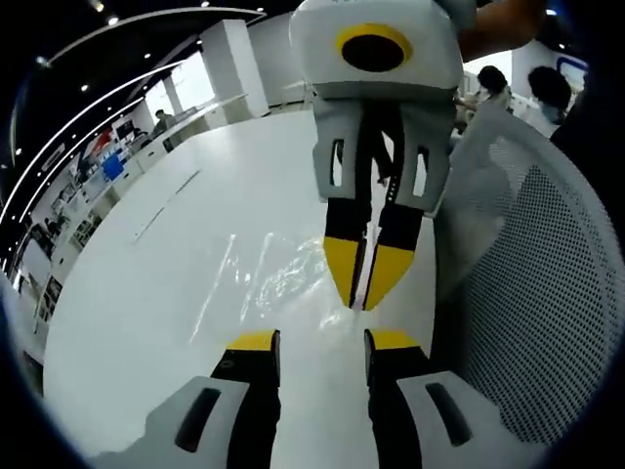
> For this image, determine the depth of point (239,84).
Point (239,84) is at a depth of 330.4 centimetres.
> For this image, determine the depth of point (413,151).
Point (413,151) is at a depth of 9.7 centimetres.
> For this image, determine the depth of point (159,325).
Point (159,325) is at a depth of 20.1 centimetres.
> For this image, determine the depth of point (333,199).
Point (333,199) is at a depth of 12.0 centimetres.
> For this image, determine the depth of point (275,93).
Point (275,93) is at a depth of 418.0 centimetres.
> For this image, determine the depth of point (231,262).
Point (231,262) is at a depth of 25.7 centimetres.
